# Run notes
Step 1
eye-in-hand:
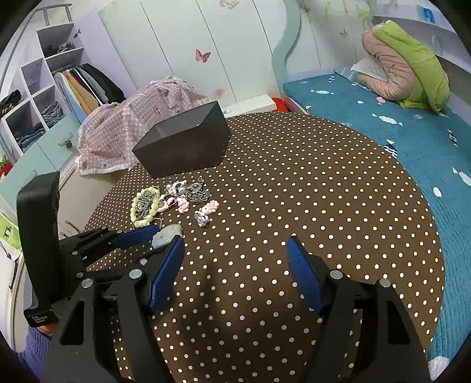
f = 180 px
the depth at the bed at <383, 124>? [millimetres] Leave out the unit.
593
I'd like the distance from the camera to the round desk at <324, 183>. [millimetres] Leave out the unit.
175
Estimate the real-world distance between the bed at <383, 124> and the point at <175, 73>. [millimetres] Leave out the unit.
1467
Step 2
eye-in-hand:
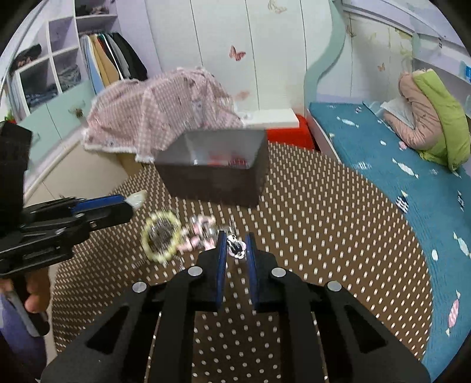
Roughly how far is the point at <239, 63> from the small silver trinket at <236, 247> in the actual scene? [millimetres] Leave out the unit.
1423
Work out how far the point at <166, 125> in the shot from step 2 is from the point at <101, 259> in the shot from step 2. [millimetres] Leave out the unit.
678
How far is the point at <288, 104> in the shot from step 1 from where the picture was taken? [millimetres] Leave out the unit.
1242
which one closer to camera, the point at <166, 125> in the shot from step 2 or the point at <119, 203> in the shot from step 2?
point at <119, 203> in the shot from step 2
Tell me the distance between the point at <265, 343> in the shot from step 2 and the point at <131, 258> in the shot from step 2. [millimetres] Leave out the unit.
191
